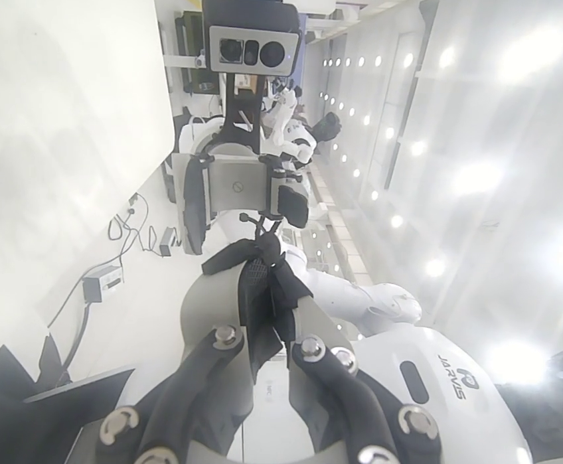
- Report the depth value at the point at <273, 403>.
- 41.7 centimetres
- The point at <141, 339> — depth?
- 204.2 centimetres
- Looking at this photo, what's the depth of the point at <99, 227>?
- 43.6 centimetres
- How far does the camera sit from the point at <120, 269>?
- 172.8 centimetres
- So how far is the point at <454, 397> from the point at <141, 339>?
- 214.9 centimetres
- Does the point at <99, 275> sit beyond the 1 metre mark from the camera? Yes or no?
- yes
